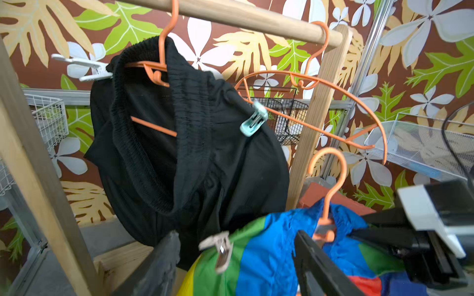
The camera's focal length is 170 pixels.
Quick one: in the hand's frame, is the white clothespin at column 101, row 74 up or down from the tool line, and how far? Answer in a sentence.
In the end effector frame, the vertical misalignment between the approach axis and the white clothespin at column 101, row 74 is 6.5 centimeters up.
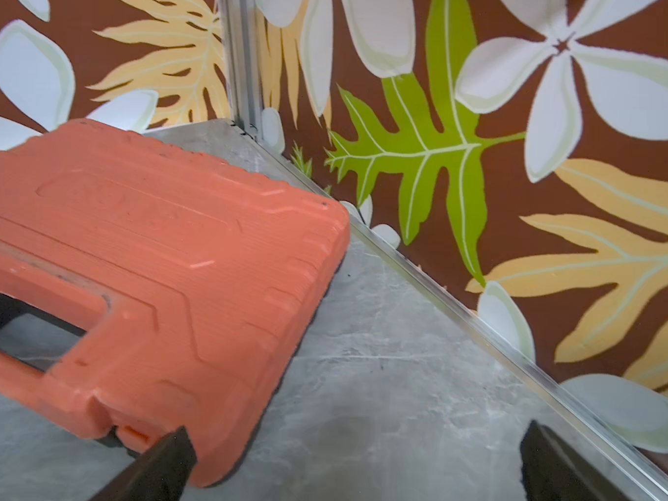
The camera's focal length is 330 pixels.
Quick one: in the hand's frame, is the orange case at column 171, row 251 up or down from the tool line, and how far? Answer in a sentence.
In the end effector frame, the vertical misalignment between the approach axis and the orange case is 0.4 centimeters up.
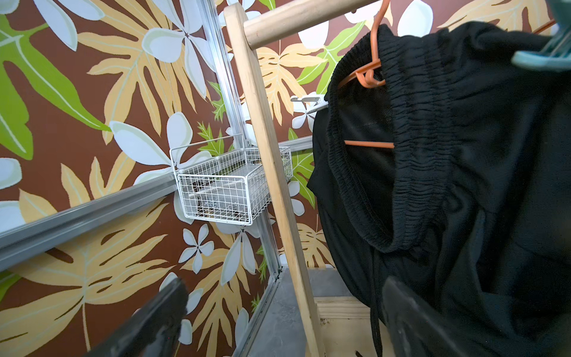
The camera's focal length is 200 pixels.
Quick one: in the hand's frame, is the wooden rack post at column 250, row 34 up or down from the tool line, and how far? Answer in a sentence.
In the end effector frame, the vertical misalignment between the approach axis and the wooden rack post at column 250, row 34 is 12.2 centimeters up.
